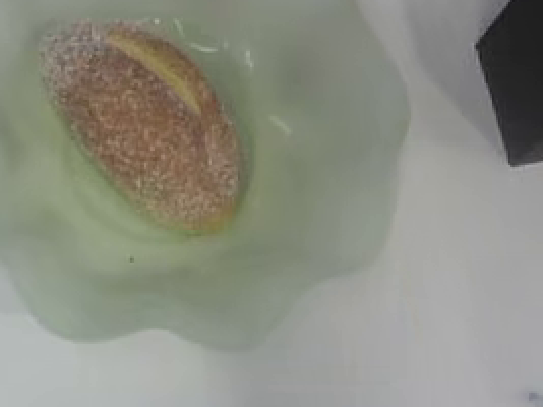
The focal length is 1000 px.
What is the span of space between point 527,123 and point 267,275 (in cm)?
15.4

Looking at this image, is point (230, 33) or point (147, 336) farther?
point (230, 33)

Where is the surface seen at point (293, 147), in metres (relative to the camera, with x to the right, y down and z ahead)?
(0.011, -0.027, 0.496)

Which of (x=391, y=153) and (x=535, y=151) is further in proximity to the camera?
(x=535, y=151)

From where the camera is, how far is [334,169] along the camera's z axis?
47.6cm

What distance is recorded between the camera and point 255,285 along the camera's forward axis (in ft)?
1.498

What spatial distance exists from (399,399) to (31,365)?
6.84 inches

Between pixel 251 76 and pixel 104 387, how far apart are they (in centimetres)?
17.0

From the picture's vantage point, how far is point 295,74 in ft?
1.626

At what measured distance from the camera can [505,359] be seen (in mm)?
491

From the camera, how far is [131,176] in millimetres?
434

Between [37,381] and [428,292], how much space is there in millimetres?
193

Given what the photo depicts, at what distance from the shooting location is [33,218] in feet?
1.513

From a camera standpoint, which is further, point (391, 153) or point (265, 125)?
point (265, 125)

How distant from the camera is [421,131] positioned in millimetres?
522

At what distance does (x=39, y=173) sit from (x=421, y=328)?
0.653 feet

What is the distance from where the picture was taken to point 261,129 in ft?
1.644

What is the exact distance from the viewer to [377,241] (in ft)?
1.470

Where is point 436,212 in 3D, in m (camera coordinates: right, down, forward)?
(0.084, 0.005, 0.509)

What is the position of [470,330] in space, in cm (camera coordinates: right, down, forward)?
(9.9, 6.3, 49.2)

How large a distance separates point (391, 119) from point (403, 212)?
62 millimetres
